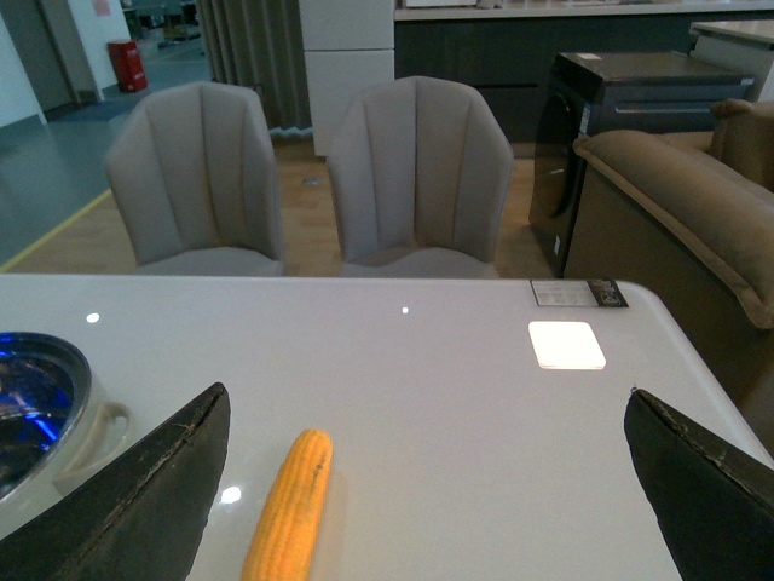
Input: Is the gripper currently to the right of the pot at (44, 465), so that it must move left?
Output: yep
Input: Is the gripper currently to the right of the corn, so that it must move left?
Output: yep
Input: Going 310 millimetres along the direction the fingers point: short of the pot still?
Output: nope
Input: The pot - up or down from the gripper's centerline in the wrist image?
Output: down
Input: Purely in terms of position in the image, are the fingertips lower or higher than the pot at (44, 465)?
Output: higher
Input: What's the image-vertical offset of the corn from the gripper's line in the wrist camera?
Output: 269 millimetres down
